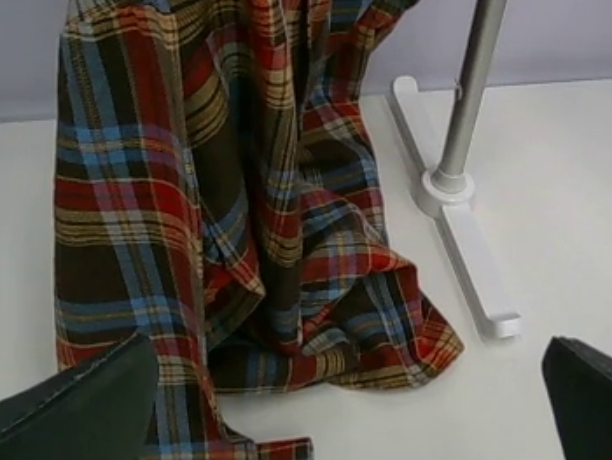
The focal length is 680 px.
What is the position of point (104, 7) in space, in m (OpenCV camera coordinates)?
(-0.077, -0.085, 0.273)

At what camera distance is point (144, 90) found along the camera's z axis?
29.4 centimetres

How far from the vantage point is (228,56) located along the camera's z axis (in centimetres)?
33.1

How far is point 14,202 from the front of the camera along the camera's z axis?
674 mm

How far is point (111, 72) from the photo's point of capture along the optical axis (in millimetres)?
290

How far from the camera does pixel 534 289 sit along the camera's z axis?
626 millimetres

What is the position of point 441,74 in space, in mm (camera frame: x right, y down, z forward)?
(172, -196, 857)

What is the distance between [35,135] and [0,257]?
17.3 centimetres

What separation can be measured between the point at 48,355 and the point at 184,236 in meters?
0.275

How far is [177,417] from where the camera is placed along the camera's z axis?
0.426m

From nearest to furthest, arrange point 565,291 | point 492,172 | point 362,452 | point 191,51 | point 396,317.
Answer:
point 191,51 → point 362,452 → point 396,317 → point 565,291 → point 492,172

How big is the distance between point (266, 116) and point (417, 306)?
26.9 centimetres

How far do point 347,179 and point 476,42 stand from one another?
17.7cm

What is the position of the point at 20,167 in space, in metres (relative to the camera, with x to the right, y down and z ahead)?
(-0.284, -0.062, 0.708)

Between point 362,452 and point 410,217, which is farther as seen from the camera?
point 410,217

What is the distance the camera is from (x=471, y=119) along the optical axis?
621 mm

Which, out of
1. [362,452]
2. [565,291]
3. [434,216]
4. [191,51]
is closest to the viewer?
[191,51]

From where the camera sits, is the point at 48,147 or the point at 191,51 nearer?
the point at 191,51

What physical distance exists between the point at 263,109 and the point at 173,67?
7.8cm

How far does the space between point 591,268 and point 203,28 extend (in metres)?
0.484

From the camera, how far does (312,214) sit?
60.7cm

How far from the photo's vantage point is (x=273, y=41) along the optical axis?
0.319 metres
